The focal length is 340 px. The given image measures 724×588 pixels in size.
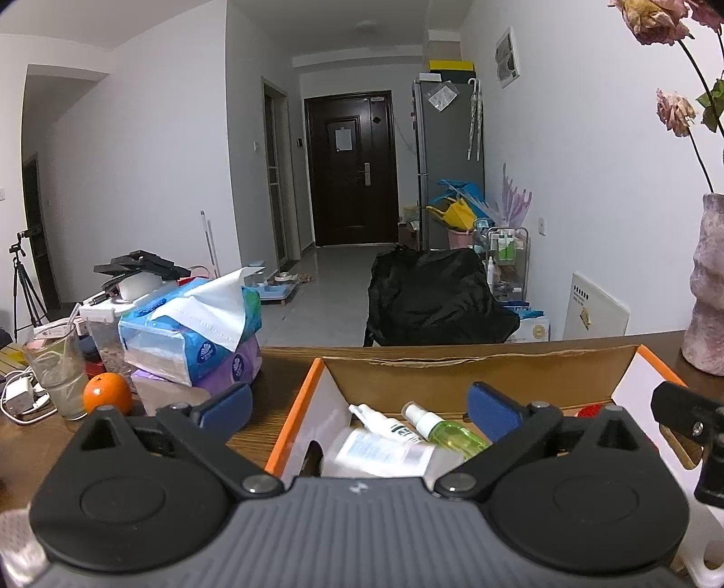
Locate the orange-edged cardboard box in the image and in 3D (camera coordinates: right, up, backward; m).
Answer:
[294,421], at (-0.045, -0.081, -0.216)

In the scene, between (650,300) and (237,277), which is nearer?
(237,277)

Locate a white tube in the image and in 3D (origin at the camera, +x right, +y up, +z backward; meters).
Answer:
(385,423), at (0.021, -0.103, -0.274)

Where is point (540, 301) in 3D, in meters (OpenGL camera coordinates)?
(0.939, -0.002, -1.589)

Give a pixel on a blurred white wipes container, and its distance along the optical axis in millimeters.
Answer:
(376, 452), 193 millimeters

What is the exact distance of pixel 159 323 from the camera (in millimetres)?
267

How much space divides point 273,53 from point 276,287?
2657mm

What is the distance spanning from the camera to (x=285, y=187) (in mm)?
3669

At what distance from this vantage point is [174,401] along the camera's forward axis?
0.936 feet

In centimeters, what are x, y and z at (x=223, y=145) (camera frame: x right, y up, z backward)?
(-104.4, 118.3, -222.6)

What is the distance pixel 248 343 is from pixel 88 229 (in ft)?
11.299

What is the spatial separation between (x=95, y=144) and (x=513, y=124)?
3.533 m

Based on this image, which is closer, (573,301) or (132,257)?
(132,257)

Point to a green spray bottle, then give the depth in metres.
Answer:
[446, 430], 0.255 metres

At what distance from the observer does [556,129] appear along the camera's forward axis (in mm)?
1193

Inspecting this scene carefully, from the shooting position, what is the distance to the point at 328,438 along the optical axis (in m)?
0.252

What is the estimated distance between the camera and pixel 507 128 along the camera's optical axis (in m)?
1.851

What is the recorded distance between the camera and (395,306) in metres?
1.354

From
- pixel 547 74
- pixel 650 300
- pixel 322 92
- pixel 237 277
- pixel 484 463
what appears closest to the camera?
pixel 484 463

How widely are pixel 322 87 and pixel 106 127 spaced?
2804mm

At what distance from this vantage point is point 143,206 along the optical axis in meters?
2.404
